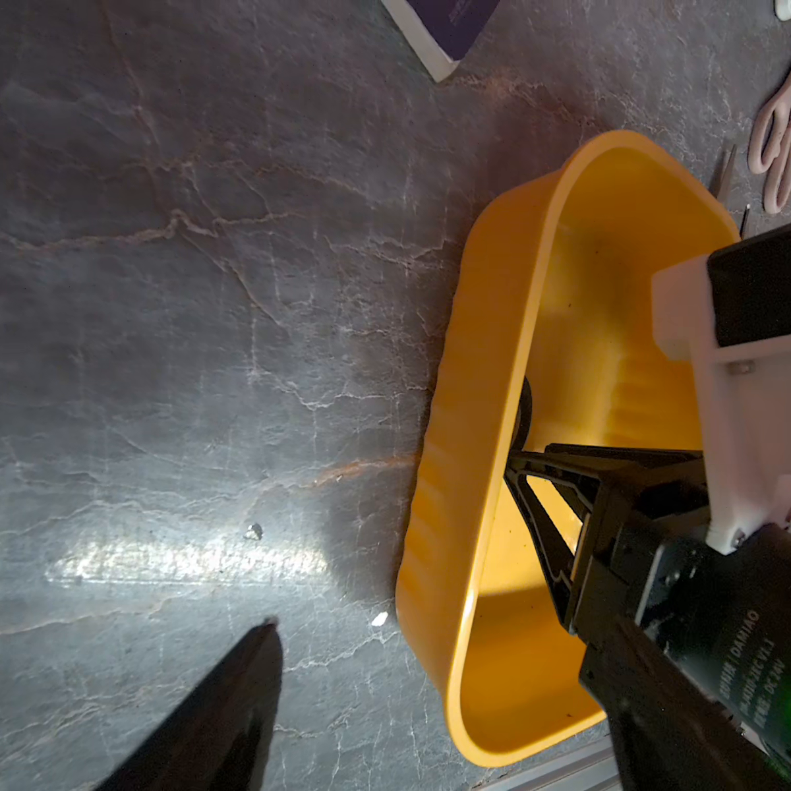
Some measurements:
> Straight-line distance, gripper fingertips to the mustard-yellow storage box at x=499, y=343? No need to be exact. Write numbers in words.
Ten centimetres
